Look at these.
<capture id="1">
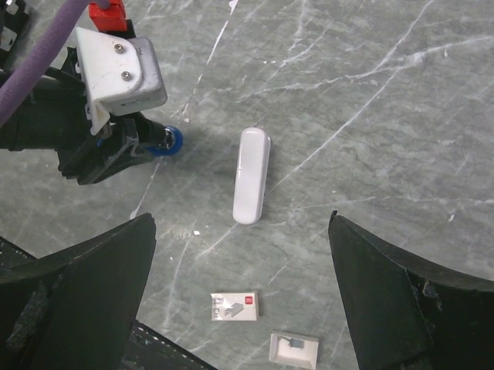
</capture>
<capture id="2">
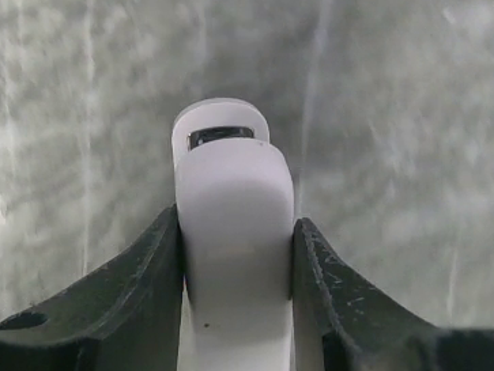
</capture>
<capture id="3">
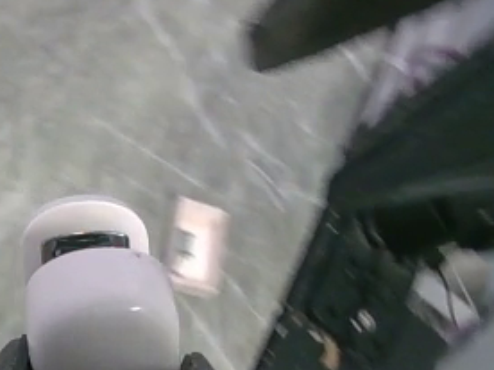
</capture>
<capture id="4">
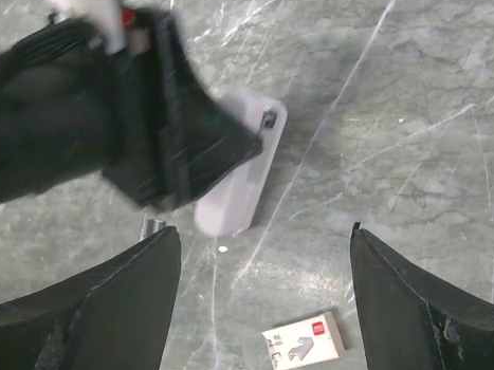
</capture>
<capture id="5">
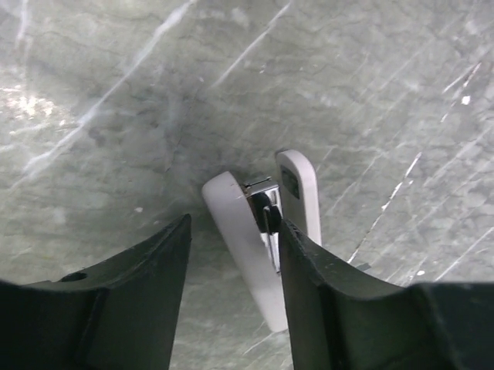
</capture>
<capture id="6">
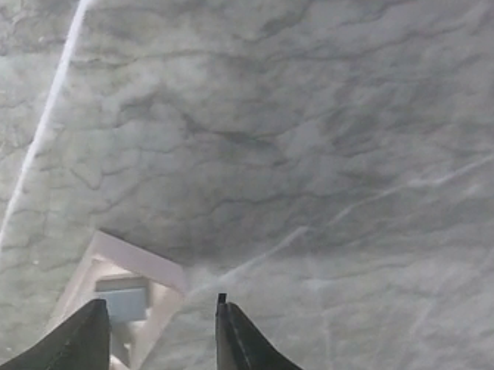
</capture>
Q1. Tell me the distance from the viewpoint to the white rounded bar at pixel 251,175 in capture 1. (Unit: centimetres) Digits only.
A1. 32.2

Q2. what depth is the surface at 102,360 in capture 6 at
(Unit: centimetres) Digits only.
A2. 13.4

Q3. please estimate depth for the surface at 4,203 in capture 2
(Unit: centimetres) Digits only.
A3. 17.2

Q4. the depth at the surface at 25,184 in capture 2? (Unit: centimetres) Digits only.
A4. 17.2

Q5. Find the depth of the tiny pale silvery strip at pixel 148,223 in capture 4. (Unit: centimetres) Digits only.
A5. 37.9

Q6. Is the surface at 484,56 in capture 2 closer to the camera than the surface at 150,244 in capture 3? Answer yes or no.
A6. yes

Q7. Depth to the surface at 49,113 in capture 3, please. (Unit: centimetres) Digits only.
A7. 39.9

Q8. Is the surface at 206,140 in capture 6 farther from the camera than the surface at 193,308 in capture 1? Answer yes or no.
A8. no

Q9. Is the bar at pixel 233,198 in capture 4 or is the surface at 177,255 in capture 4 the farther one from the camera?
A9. bar at pixel 233,198 in capture 4

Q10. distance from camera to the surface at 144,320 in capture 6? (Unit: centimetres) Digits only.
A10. 18.1

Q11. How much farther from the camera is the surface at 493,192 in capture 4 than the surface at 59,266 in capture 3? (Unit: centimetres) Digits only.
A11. 13.2

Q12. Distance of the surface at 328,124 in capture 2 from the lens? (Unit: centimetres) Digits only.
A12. 19.0

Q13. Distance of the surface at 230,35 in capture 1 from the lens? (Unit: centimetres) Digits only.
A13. 38.3

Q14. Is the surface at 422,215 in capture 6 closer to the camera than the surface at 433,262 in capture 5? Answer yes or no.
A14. yes

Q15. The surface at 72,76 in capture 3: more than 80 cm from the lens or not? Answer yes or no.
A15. no

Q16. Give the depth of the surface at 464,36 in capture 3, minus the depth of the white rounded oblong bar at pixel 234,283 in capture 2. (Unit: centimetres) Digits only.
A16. 48.0

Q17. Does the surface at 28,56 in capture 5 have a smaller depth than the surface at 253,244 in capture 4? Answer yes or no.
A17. yes

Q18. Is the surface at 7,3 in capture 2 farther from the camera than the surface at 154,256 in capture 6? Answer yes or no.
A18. no

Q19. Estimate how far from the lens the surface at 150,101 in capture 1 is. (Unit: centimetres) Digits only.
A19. 21.1

